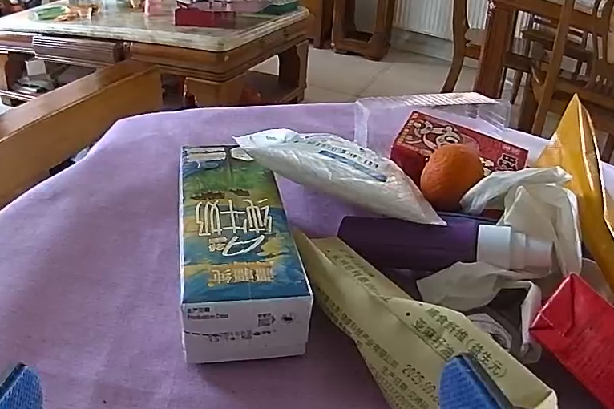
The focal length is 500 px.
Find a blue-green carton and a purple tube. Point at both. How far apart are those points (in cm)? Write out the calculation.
Blue-green carton: at (236, 260), depth ~ 19.9 cm
Purple tube: at (413, 240), depth ~ 22.0 cm
Offset in the image plane ~ 8.2 cm
Depth offset = 22.0 - 19.9 = 2.1 cm
Straight-line distance = sqrt(offset in the image plane**2 + depth offset**2) = sqrt(8.2**2 + 2.1**2) = 8.5 cm
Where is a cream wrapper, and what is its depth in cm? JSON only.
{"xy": [413, 340], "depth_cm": 17.4}
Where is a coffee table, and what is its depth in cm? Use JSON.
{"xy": [164, 27], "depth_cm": 179.3}
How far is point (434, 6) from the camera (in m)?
3.01
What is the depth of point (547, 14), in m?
1.42
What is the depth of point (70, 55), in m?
1.93
